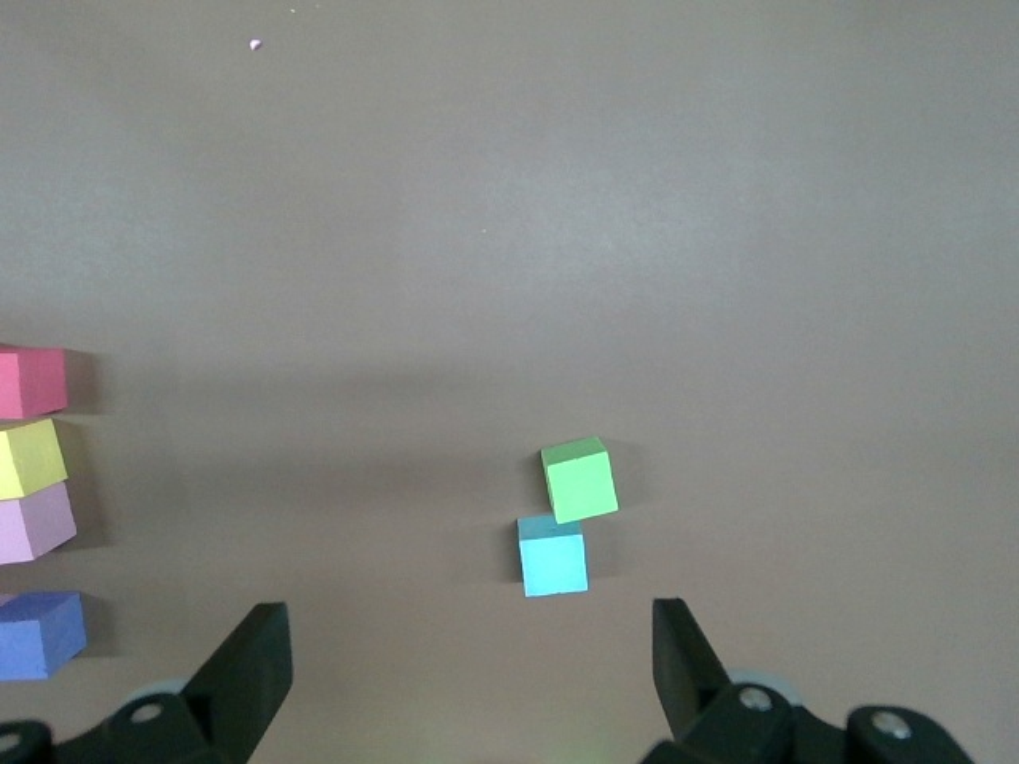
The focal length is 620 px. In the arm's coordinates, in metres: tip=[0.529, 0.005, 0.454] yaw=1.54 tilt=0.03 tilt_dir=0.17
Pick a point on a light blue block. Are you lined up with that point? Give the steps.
Light blue block: at (553, 564)
Where the gripper would land: (495, 377)
Error right in the image ≈ 0.052 m
Error up in the image ≈ -0.175 m
Image right, in the arm's axes = (cos(yaw), sin(yaw)) = (cos(1.54), sin(1.54)) = (0.031, 1.000)
Image up, in the arm's axes = (-sin(yaw), cos(yaw)) = (-1.000, 0.031)
Move = error right × image right + error up × image up = 0.052 × (0.031, 1.000) + (-0.175) × (-1.000, 0.031) = (0.177, 0.047) m
Target = tip + move = (0.529, 0.005) + (0.177, 0.047) = (0.706, 0.052) m
Distance to move = √(0.177² + 0.047²) = 0.183 m
Lined up (within 0.02 m)? 0.183 ≥ 0.02, so no
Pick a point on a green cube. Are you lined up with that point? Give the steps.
Green cube: at (578, 470)
Where the gripper would land: (495, 377)
Error right in the image ≈ 0.077 m
Error up in the image ≈ -0.081 m
Image right, in the arm's axes = (cos(yaw), sin(yaw)) = (cos(1.54), sin(1.54)) = (0.031, 1.000)
Image up, in the arm's axes = (-sin(yaw), cos(yaw)) = (-1.000, 0.031)
Move = error right × image right + error up × image up = 0.077 × (0.031, 1.000) + (-0.081) × (-1.000, 0.031) = (0.083, 0.074) m
Target = tip + move = (0.529, 0.005) + (0.083, 0.074) = (0.612, 0.079) m
Distance to move = √(0.083² + 0.074²) = 0.111 m
Lined up (within 0.02 m)? 0.111 ≥ 0.02, so no
